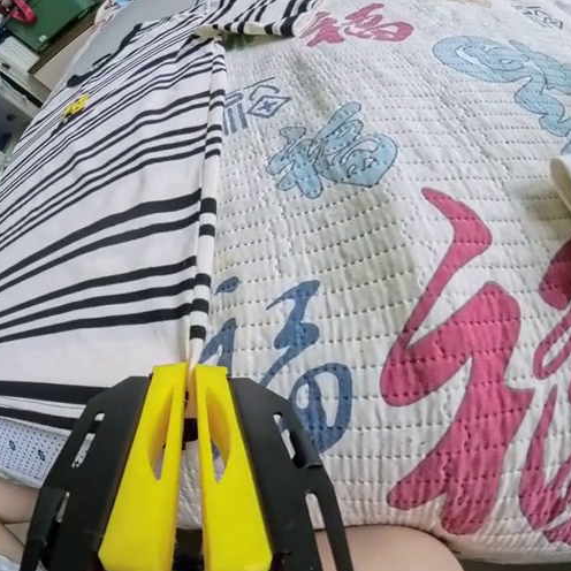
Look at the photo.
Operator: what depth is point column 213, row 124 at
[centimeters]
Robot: Looks like 34.2 cm.
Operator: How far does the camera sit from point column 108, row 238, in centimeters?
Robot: It's about 30.5 cm away.
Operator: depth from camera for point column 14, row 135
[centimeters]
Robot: It's roughly 257.9 cm from the lens.
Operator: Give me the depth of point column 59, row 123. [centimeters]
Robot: I'd say 57.7 cm.
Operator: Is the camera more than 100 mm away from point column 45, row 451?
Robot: Yep
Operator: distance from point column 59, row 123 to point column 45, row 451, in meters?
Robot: Somewhere around 0.694 m.
